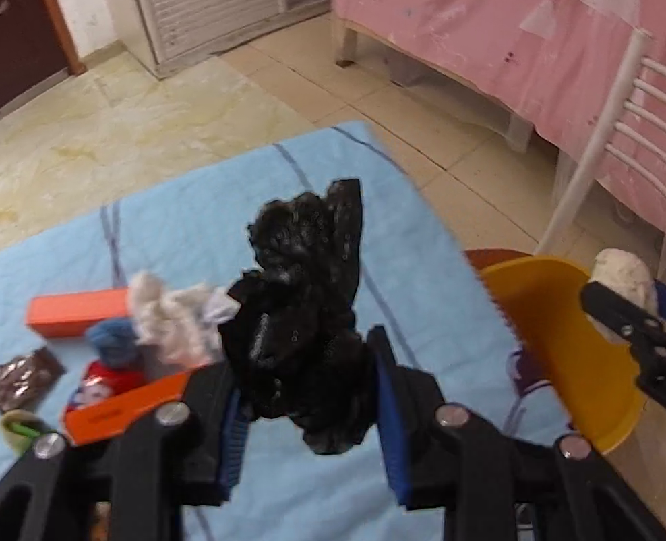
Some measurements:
**I'd like the distance from the camera to the spot at pixel (x=482, y=231). Give it in meters. No need to be exact.**
1.3

**Which lies at a shorter distance from the camera: the spot at pixel (x=200, y=479) or the spot at pixel (x=420, y=65)?**
spot at pixel (x=200, y=479)

**The spot at pixel (x=622, y=209) is how far from the spot at pixel (x=482, y=231) in meters? No need to be exact.**
0.6

**The spot at pixel (x=29, y=162) and the spot at pixel (x=622, y=209): which one is nearer to the camera?**
spot at pixel (x=622, y=209)

**Is the spot at pixel (x=338, y=106) more than 3.1 m from where the picture was taken?**
no

**What's the distance from my viewpoint to the spot at pixel (x=162, y=27) in meters? No need to be exact.**
1.6

